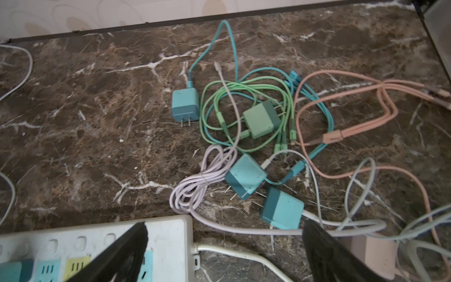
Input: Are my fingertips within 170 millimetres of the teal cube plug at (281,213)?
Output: yes
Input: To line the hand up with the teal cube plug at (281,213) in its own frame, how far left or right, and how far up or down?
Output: right: 71 millimetres; down: 78 millimetres
